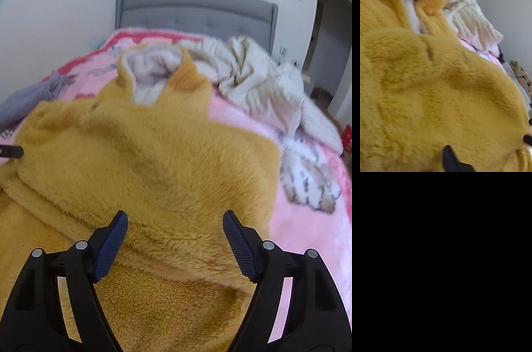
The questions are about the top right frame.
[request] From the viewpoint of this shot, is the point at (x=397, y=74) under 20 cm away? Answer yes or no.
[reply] yes
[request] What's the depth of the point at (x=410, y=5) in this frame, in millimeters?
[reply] Close to 337 mm.
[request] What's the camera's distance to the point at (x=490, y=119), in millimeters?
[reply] That's 225 mm.
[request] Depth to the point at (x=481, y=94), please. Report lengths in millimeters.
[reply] The point at (x=481, y=94) sits about 233 mm away.
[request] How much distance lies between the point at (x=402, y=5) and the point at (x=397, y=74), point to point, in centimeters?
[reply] 20.2 cm or so.
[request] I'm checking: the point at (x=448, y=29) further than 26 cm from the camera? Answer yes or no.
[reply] yes
